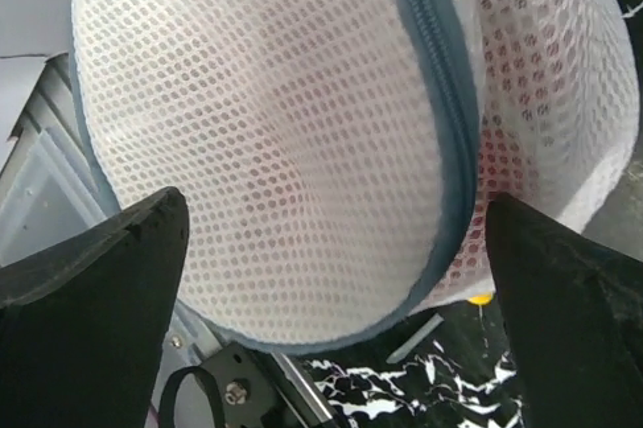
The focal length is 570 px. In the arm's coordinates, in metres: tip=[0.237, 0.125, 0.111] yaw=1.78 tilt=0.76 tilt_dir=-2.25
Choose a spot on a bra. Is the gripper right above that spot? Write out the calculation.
Bra: pixel (494, 171)
Spot straight below the gripper: (334, 204)
Error right in the picture ~ 0.038 m
Error up in the picture ~ 0.014 m
Picture right, in the arm's axes = (cos(yaw), sin(yaw)) = (cos(1.78), sin(1.78)) = (-0.208, 0.978)
Picture up, in the arm's axes = (-sin(yaw), cos(yaw)) = (-0.978, -0.208)
Move = error right * picture right + error up * picture up = 0.038 * (-0.208, 0.978) + 0.014 * (-0.978, -0.208) = (-0.022, 0.034) m
Goal = tip + move = (0.237, 0.125) + (-0.022, 0.034) = (0.215, 0.159) m
Length of the move = sqrt((-0.022)**2 + 0.034**2) = 0.040 m
Lined up (within 0.02 m)? 0.040 >= 0.02, so no
